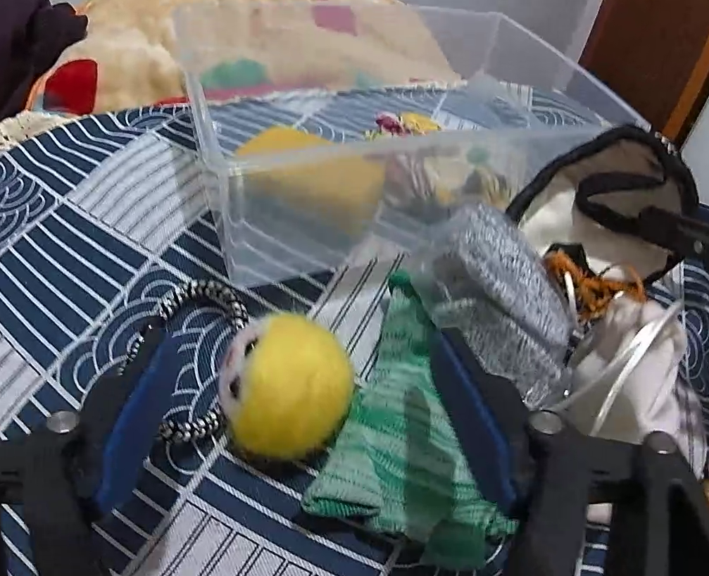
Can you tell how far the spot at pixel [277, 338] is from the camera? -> Approximately 129 mm.
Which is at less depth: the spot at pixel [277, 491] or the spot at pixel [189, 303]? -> The spot at pixel [277, 491] is nearer.
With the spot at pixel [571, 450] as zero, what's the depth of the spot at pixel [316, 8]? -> I'd say 160 mm.
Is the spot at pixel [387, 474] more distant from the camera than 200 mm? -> No
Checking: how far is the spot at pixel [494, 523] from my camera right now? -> Approximately 126 mm.
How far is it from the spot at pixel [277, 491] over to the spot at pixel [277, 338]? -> approx 59 mm
